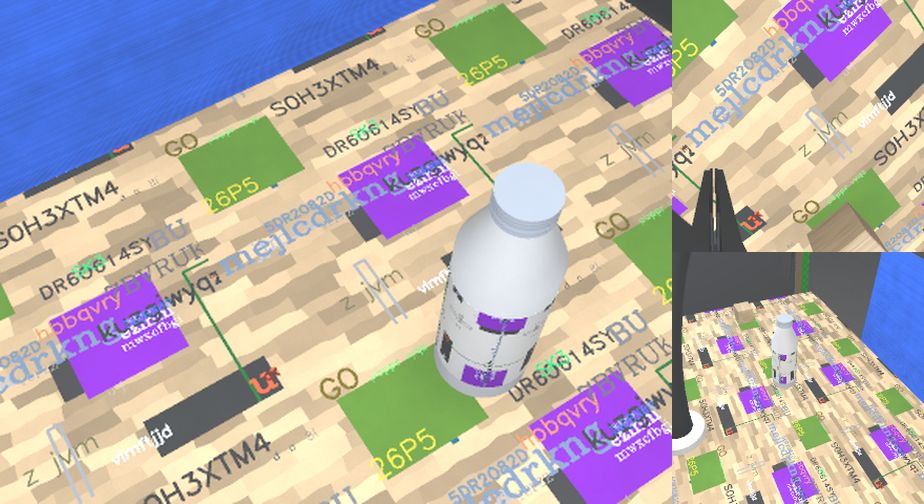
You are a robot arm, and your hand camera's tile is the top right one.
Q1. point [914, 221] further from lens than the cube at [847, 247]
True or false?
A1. true

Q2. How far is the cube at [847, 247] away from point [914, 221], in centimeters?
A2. about 9.4 centimeters

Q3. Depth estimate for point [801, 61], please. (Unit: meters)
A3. about 0.210 meters

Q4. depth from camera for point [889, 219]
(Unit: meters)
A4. about 0.267 meters

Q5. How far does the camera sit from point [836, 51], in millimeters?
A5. about 213 millimeters

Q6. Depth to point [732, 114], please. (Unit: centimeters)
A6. about 21.0 centimeters

